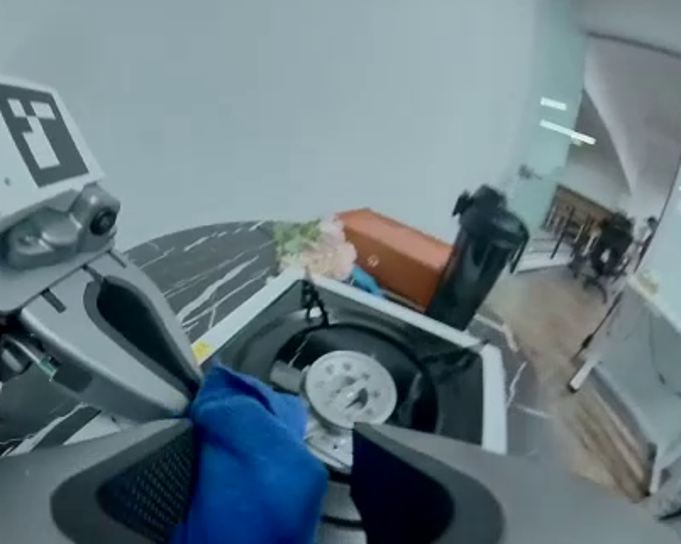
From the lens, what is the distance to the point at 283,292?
10.50 inches

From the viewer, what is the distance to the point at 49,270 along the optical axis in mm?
70

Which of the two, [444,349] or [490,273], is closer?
[444,349]

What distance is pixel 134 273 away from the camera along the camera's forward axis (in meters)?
0.14

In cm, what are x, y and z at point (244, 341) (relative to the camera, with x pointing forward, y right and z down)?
(19.7, -7.9, 5.8)

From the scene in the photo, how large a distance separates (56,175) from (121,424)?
0.15 metres

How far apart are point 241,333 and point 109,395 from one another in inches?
5.04

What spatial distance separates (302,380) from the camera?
0.18m

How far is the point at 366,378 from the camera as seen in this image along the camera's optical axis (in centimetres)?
19.6

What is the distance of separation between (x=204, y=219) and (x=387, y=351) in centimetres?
59.0

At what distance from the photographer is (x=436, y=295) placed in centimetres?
39.9

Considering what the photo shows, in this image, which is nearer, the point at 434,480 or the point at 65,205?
the point at 434,480

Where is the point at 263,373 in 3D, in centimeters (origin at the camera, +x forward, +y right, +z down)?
(17.5, -5.6, 7.6)

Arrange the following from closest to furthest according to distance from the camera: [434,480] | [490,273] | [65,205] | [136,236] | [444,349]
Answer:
1. [434,480]
2. [65,205]
3. [444,349]
4. [490,273]
5. [136,236]

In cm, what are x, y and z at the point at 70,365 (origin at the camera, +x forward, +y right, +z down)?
(6.4, -11.1, 3.7)

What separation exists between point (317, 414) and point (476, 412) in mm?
132

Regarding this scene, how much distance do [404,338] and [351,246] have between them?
0.28 meters

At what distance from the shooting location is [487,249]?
1.070 ft

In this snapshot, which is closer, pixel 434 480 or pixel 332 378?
pixel 434 480

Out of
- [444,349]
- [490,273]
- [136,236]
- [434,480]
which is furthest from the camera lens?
[136,236]

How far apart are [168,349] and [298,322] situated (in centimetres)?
12.4

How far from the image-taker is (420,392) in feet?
0.64

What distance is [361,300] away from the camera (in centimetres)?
28.5
